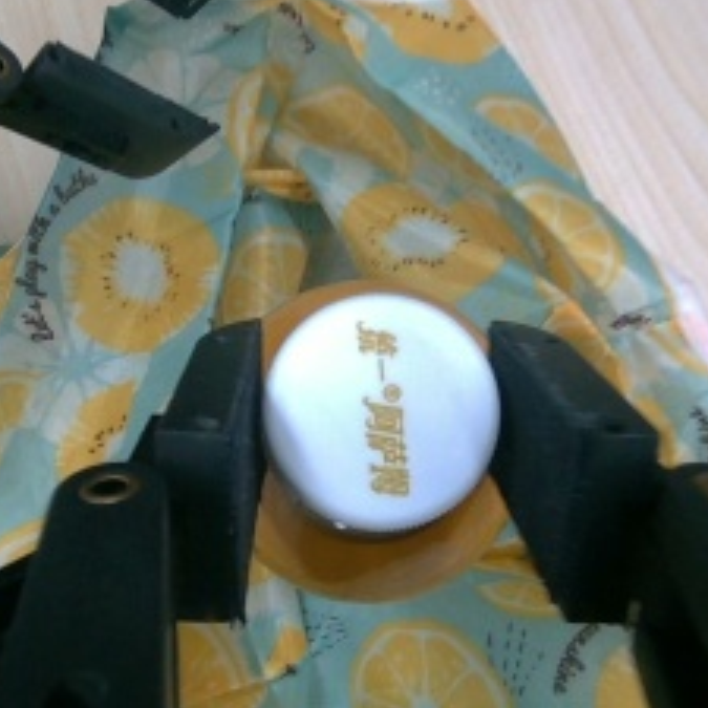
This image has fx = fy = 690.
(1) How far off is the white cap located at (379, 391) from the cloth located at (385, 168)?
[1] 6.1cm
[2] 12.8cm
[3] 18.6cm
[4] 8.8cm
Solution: [2]
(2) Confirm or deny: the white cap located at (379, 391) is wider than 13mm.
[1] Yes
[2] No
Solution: [1]
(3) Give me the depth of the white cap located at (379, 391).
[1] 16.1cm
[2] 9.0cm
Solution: [2]
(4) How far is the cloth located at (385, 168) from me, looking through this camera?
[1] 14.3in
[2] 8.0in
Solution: [2]
